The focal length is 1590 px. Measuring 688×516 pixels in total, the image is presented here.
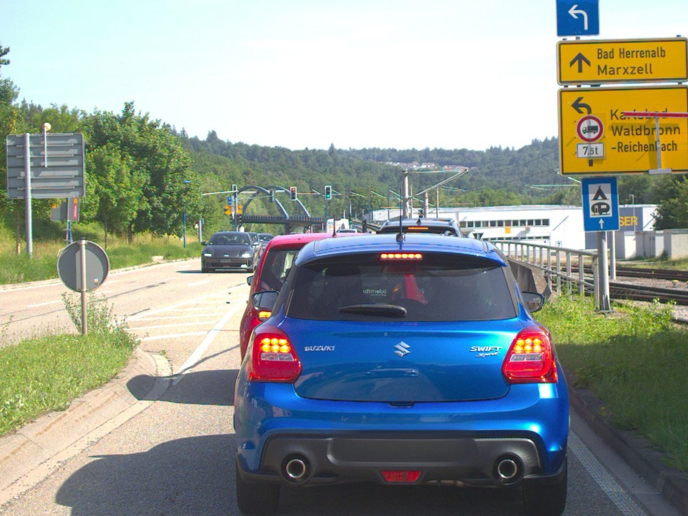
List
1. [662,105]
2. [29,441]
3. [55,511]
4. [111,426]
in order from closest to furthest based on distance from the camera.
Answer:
1. [55,511]
2. [29,441]
3. [111,426]
4. [662,105]

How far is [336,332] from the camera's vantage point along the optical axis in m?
7.97

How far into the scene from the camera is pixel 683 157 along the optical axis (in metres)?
21.7

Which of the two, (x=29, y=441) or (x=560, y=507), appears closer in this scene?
(x=560, y=507)

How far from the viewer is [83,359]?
15.0 metres

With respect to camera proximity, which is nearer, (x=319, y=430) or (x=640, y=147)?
(x=319, y=430)

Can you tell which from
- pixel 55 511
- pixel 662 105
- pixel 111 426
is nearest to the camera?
pixel 55 511

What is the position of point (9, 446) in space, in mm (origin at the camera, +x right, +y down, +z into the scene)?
(-2171, 1210, 10293)

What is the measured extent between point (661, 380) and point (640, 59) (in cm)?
906

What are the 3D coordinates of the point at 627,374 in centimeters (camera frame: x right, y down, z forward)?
(245, 100, 1379)

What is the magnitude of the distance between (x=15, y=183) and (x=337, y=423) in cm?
6137

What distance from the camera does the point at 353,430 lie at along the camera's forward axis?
7.85m

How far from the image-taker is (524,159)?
72.3 ft

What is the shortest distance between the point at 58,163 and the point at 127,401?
50909 millimetres

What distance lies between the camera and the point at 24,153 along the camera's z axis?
63073 mm

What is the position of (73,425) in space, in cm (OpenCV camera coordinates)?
(-196, 121, 1152)

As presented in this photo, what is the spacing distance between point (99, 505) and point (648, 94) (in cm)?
1435

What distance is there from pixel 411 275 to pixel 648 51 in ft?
47.7

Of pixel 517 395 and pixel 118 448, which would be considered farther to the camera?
pixel 118 448

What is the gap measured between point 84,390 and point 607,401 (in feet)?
14.1

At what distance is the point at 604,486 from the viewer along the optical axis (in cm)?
961

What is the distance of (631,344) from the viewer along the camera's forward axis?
1795 cm

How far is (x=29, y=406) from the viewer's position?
455 inches
